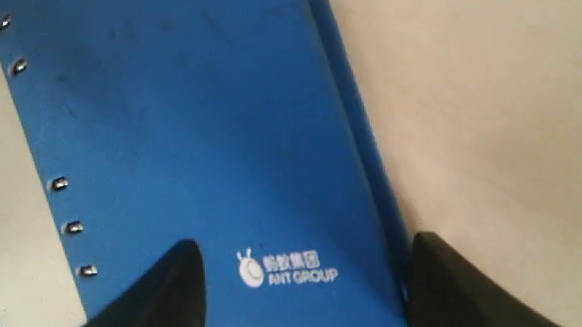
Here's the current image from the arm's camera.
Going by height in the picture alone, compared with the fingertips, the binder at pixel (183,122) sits higher.
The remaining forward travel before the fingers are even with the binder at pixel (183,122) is 41 mm.
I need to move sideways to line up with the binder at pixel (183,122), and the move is 35 mm to the left.
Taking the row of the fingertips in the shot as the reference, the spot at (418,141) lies above it.
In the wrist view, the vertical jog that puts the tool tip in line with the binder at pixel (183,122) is 25 mm up.
